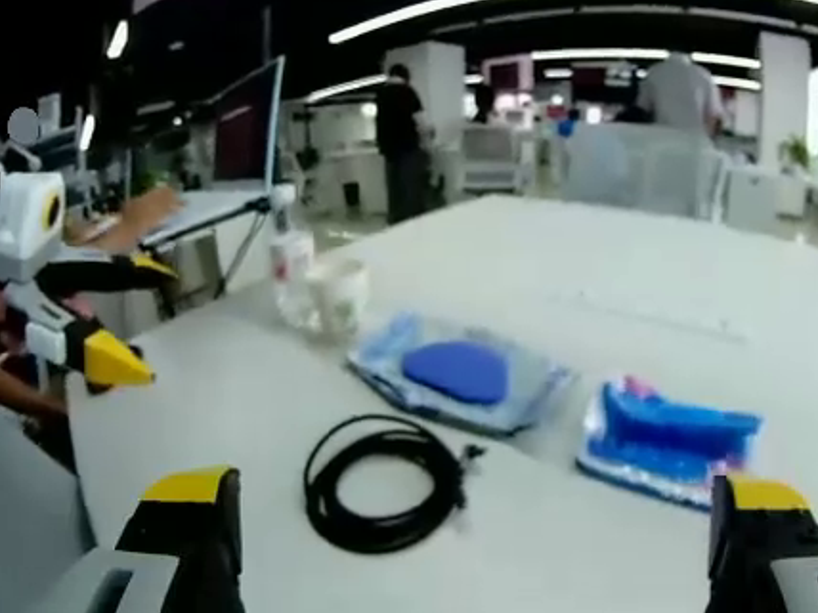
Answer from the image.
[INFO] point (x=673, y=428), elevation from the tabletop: 2.7 centimeters.
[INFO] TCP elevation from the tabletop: 12.3 centimeters.
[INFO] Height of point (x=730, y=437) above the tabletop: 3.1 centimeters.
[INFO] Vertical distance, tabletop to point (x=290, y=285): 6.0 centimeters.
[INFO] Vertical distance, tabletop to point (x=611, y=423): 2.1 centimeters.
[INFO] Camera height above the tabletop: 22.7 centimeters.
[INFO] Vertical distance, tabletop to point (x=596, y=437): 1.8 centimeters.
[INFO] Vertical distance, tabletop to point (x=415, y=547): 0.0 centimeters.
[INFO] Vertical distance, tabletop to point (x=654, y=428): 2.4 centimeters.
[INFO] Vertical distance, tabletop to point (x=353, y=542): 0.0 centimeters.
